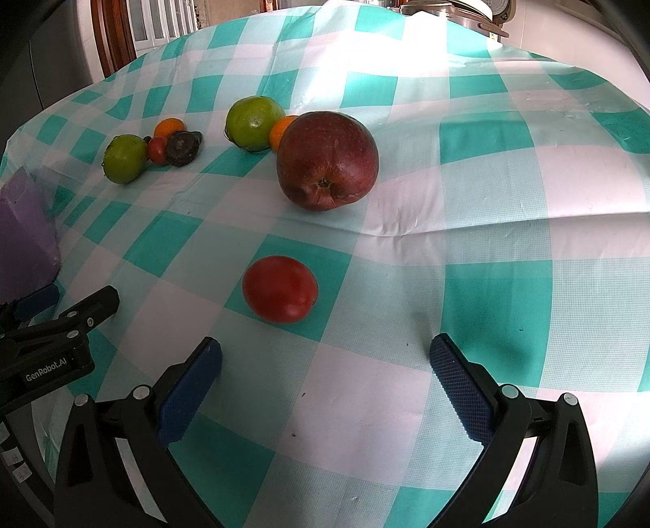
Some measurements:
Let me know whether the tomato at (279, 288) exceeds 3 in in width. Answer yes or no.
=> no
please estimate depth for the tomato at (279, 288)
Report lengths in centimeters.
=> 10.1
